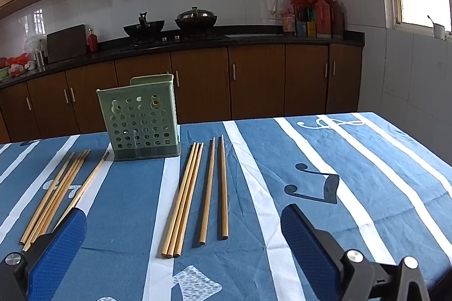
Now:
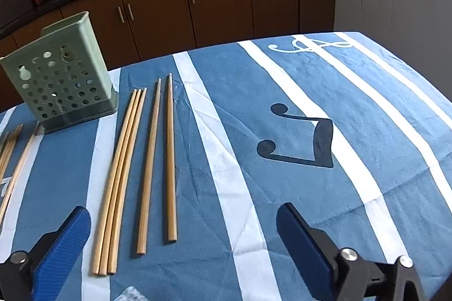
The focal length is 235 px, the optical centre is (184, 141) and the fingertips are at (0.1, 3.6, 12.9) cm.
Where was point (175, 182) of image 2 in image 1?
[227, 204]
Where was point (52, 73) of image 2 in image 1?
[138, 113]
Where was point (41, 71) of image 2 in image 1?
[130, 110]
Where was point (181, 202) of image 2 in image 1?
[231, 216]
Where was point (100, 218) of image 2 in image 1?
[169, 221]
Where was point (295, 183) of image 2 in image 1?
[309, 211]
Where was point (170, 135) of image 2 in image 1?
[223, 176]
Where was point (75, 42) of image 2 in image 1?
[163, 95]
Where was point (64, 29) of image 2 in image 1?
[158, 84]
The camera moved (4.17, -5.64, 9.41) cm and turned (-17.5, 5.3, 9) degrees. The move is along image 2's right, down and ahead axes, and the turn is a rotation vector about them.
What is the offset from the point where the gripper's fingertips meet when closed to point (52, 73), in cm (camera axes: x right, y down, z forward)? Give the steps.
In image 1: (138, 113)
Lens distortion: too large to triangulate
Depth ≈ 25.2 cm
Right of the camera ≈ -16.7 cm
Down from the camera ≈ -8.6 cm
From the fingertips = (right, down, depth) - fingertips = (-16.7, -8.6, 25.2) - (0.1, 3.6, 12.9) = (-16.8, -12.2, 12.3) cm
Between the fingers? no
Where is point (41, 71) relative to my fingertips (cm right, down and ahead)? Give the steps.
In image 1: (130, 110)
Lens distortion: too large to triangulate
Depth ≈ 24.6 cm
Right of the camera ≈ -18.0 cm
Down from the camera ≈ -8.8 cm
From the fingertips = (right, down, depth) - fingertips = (-18.0, -8.8, 24.6) - (0.1, 3.6, 12.9) = (-18.1, -12.4, 11.7) cm
Between the fingers? no
